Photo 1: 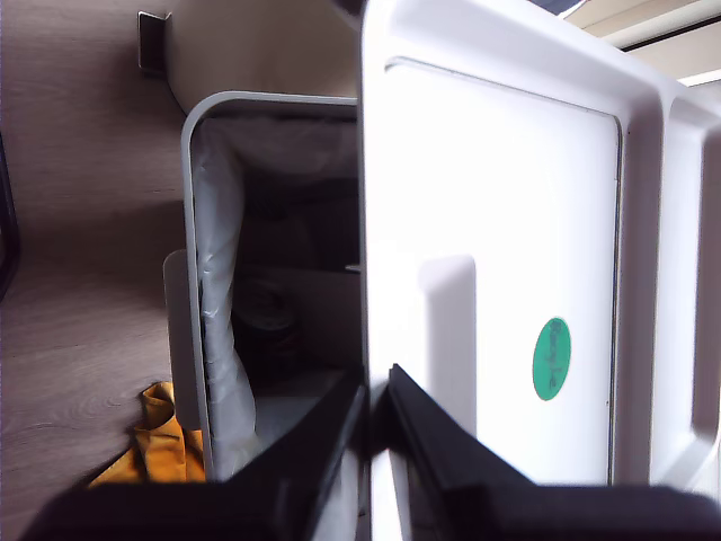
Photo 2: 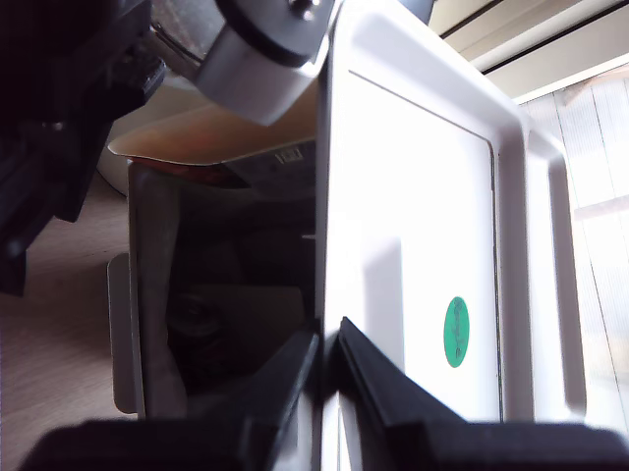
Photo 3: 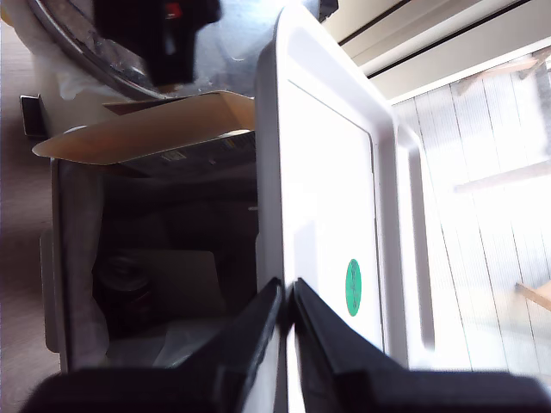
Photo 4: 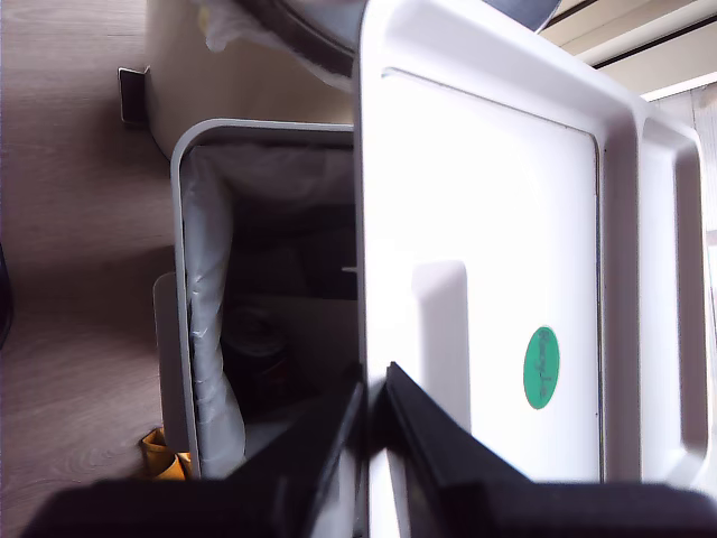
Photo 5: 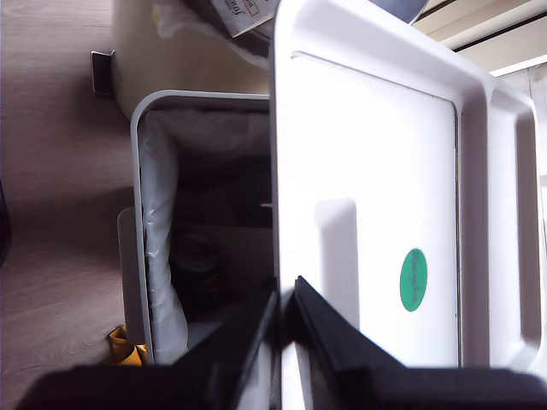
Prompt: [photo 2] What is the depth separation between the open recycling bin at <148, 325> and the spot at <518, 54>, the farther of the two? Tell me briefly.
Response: 24.2 cm more distance.

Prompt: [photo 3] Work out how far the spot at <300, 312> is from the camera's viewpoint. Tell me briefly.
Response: Somewhere near 10.6 cm.

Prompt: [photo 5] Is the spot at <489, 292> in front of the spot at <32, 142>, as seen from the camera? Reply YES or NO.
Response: YES.

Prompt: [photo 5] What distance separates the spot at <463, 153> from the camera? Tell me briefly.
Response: Maybe 26.6 cm.

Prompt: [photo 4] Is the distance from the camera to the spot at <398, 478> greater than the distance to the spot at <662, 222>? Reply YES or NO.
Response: NO.

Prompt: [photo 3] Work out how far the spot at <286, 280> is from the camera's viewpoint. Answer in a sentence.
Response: It's roughly 11.9 cm from the lens.

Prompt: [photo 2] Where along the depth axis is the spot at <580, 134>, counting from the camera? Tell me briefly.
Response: Roughly 149.0 cm from the viewpoint.

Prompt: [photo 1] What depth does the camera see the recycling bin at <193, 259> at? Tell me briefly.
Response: Close to 24.3 cm.

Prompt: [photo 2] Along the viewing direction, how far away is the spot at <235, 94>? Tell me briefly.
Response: Looks like 11.6 cm.

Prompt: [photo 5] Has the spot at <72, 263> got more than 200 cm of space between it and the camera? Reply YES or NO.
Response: NO.

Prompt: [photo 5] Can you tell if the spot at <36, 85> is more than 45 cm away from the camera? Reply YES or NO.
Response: YES.

